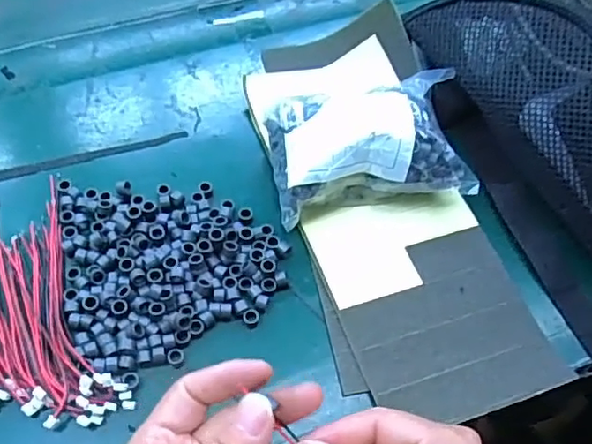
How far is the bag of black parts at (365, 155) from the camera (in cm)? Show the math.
Endpoints: (281, 219), (477, 179)
True size: about 14.2 cm
Apparent size = sqrt((477 - 281)^2 + (219 - 179)^2) = 200 px
Focal length: about 580 px
Distance from the camera = focal length * true size / apparent size = 580 * 14.2 / 200 = 41.2 cm
